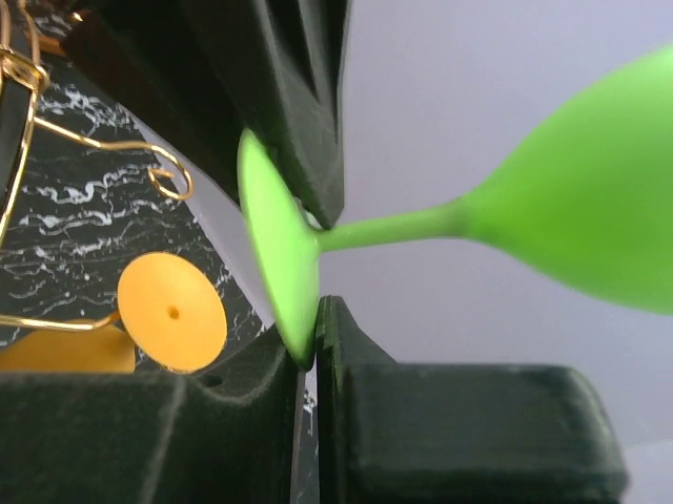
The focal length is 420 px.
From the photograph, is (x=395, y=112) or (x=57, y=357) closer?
(x=57, y=357)

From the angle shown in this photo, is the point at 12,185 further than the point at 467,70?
No

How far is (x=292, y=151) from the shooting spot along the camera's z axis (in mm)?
107

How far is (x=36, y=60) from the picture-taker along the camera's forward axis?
0.216 metres

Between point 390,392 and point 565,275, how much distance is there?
0.099 m

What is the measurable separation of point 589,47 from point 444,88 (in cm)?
19.6

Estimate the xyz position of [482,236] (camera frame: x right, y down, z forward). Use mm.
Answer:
(41, -5, 117)

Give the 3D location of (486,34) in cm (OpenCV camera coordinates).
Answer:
(21.2, -31.6, 58.2)

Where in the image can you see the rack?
(187, 177)

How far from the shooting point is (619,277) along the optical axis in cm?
10.7

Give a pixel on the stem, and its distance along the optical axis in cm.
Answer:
(389,225), 11.8 cm

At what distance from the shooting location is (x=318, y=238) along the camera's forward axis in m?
0.125

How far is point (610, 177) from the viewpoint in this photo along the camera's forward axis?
0.094 metres

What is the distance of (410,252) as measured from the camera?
69.0cm

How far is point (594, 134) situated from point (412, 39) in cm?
58.9

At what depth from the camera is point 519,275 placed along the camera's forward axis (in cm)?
65.6

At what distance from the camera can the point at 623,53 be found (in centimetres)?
54.8

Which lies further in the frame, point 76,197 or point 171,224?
point 171,224
